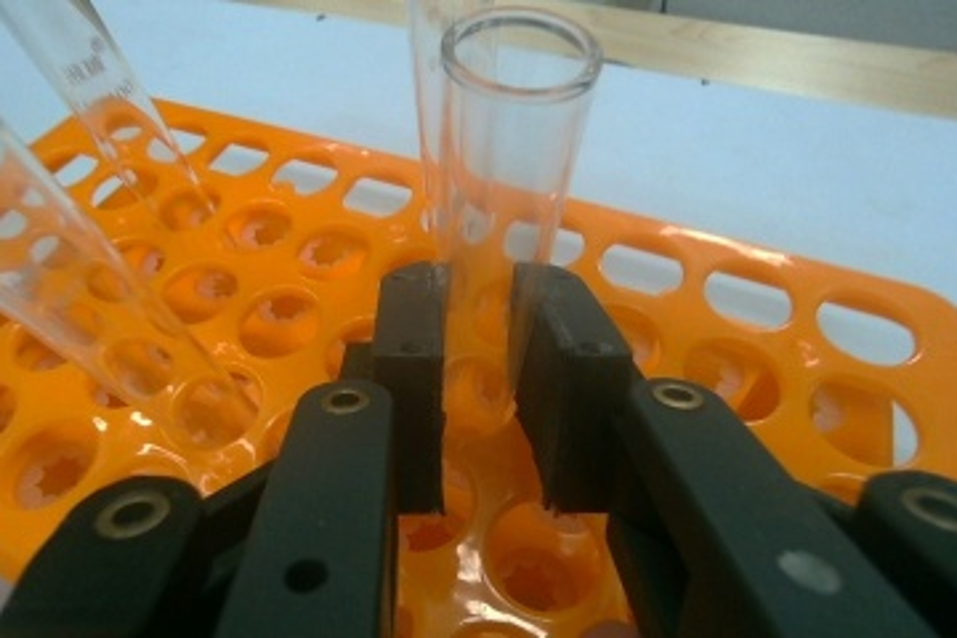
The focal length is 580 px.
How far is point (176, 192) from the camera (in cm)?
15.0
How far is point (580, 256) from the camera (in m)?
0.132
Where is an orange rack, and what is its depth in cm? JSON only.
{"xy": [836, 352], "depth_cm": 11.3}
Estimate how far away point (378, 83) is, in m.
0.272
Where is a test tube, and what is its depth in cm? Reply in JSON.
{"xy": [57, 30], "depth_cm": 10.2}
